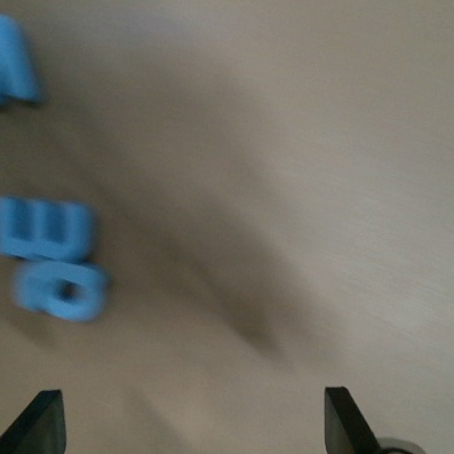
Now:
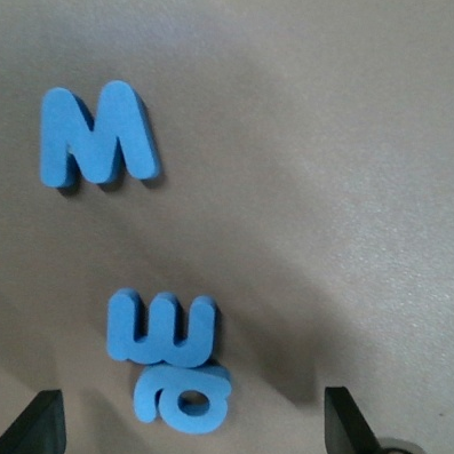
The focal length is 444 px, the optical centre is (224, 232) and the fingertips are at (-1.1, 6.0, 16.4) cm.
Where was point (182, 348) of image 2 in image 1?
[56, 243]
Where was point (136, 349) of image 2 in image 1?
[15, 244]
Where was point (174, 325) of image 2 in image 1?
[49, 223]
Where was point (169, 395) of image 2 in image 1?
[45, 284]
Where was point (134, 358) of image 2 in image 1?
[13, 252]
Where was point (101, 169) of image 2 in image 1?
out of view
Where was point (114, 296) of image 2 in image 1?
out of view
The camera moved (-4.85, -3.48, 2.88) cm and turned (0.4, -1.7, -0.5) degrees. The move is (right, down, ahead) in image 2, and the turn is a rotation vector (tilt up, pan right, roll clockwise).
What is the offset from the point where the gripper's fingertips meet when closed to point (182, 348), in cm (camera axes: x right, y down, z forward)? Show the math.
Same point in image 1: (56, 243)
Lens distortion: small
With the camera's turn undone = (56, 243) rotated by (-0.4, 1.7, 0.5) degrees = (71, 245)
Disparity in x = 71 - 182 = -111 px
Pixels from centre = 71 - 224 = -153 px
Depth = (focal length * move right - pixels from centre * move ahead) / disparity = (444 * (-4.85) - (-153) * 2.88) / (-111) = (-2153.4 - (-440.64)) / (-111) = -1712.76 / (-111) = 15.4 cm
Right of the camera = (x - centre x) * depth / focal length = (182 - 224) * 15.4 / 444 = -1.5 cm
Down from the camera = (y - centre y) * depth / focal length = (348 - 232) * 15.4 / 444 = 4.0 cm
Offset = (right, down, depth) - fingertips = (-1.5, 4.0, 15.4) - (-1.1, 6.0, 16.4) = (-0.4, -2.0, -1.0) cm
Between the fingers? no
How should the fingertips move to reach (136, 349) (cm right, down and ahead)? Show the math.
Same point in image 1: (15, 244)
Lens distortion: small
With the camera's turn undone = (15, 244) rotated by (-0.4, 1.7, 0.5) degrees = (31, 245)
Disparity in x = 31 - 136 = -105 px
Pixels from centre = 31 - 224 = -193 px
Depth = (focal length * move right - pixels from centre * move ahead) / disparity = (444 * (-4.85) - (-193) * 2.88) / (-105) = (-2153.4 - (-555.84)) / (-105) = -1597.56 / (-105) = 15.2 cm
Right of the camera = (x - centre x) * depth / focal length = (136 - 224) * 15.2 / 444 = -3.0 cm
Down from the camera = (y - centre y) * depth / focal length = (349 - 232) * 15.2 / 444 = 4.0 cm
Offset = (right, down, depth) - fingertips = (-3.0, 4.0, 15.2) - (-1.1, 6.0, 16.4) = (-1.9, -2.0, -1.2) cm
Between the fingers? no
